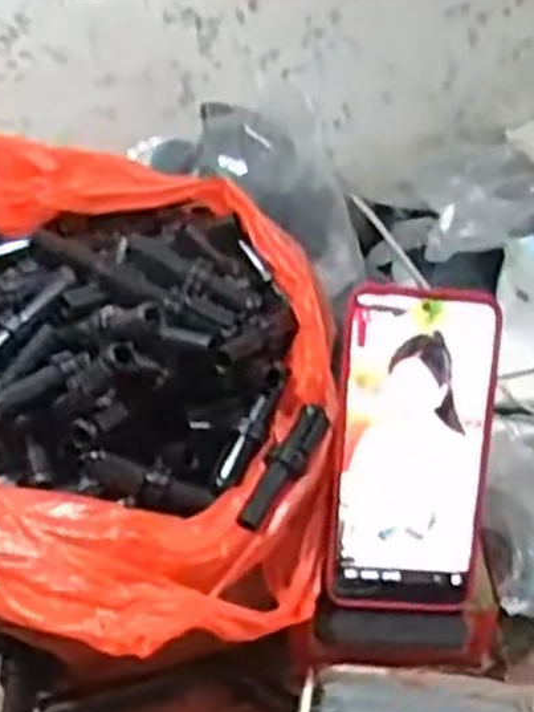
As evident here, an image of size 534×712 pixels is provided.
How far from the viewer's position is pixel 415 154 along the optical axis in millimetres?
890

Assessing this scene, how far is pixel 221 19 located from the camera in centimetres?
76.4

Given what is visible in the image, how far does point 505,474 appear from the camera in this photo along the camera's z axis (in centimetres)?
56.7

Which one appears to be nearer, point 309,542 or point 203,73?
point 309,542

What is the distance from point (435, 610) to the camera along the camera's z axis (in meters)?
0.505

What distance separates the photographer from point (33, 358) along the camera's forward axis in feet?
1.647

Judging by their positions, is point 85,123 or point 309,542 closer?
point 309,542

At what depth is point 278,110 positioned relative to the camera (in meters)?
0.746

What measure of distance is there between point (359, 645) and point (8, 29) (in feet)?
1.563

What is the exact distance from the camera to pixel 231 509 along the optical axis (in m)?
0.468

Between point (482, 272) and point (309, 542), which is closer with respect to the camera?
point (309, 542)

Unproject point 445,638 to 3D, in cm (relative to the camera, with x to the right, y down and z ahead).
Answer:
(9.6, 15.3, 50.9)

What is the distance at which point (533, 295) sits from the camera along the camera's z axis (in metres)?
0.751

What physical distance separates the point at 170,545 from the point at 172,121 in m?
0.423

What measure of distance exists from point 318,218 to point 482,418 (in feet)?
0.874

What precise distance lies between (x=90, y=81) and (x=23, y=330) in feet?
1.000

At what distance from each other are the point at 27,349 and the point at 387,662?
0.243 meters

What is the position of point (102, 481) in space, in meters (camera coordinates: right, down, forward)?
(-0.078, 0.062, 0.482)

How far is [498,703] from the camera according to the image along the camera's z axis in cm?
49.0

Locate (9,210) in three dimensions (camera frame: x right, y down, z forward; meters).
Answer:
(-0.141, -0.078, 0.593)

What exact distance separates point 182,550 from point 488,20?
576mm
